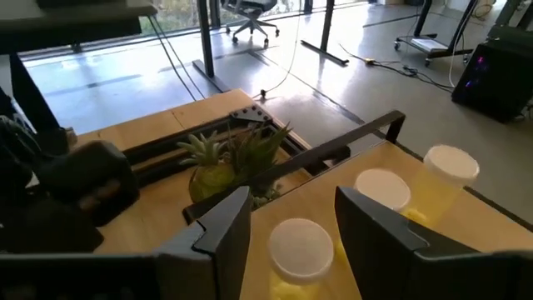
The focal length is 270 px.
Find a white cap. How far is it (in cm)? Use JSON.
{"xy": [301, 245], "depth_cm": 10.9}
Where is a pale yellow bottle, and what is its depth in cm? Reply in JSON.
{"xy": [448, 172], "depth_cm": 14.4}
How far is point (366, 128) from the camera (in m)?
0.220
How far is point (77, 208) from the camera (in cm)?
15.0
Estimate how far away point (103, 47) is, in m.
3.019
